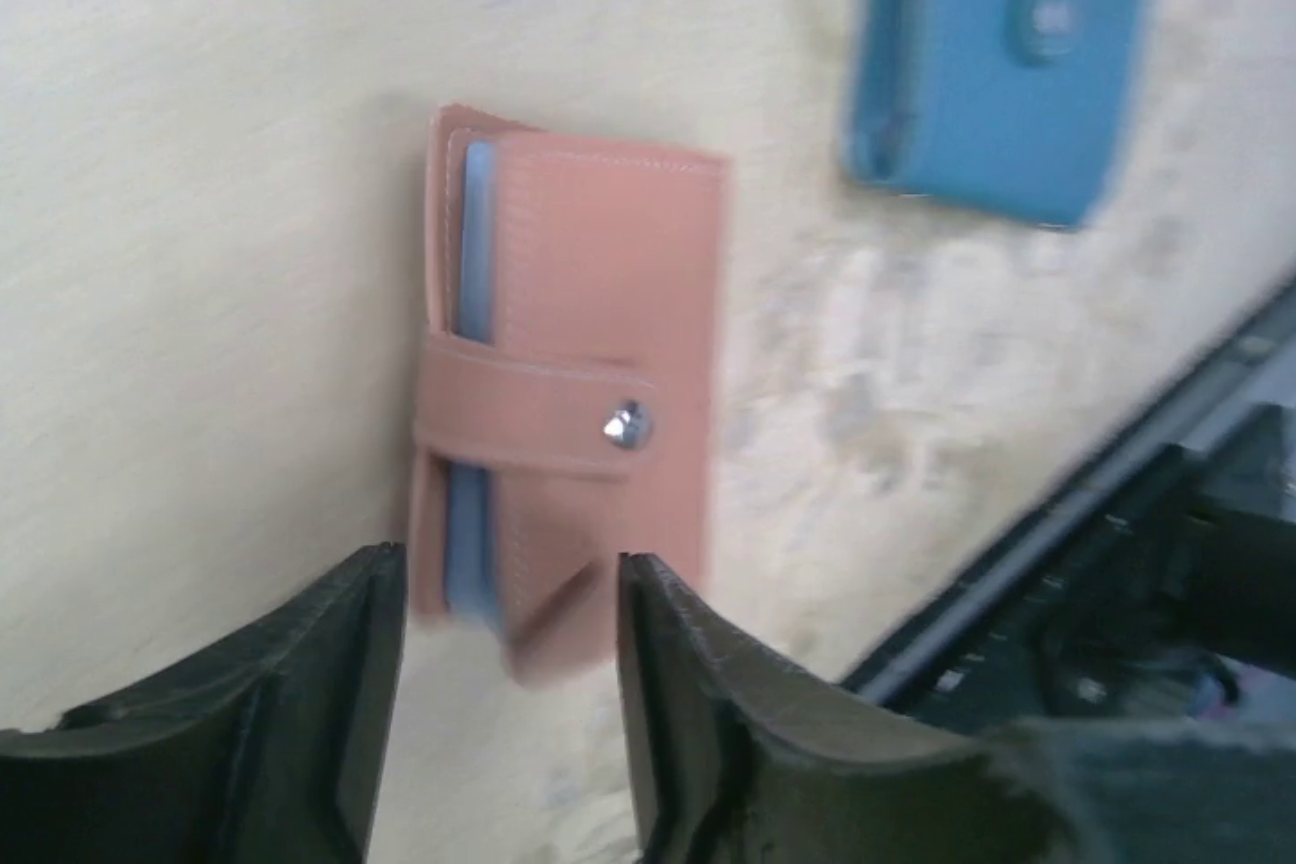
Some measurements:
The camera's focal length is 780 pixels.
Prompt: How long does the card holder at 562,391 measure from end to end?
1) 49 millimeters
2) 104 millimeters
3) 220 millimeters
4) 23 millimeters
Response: 2)

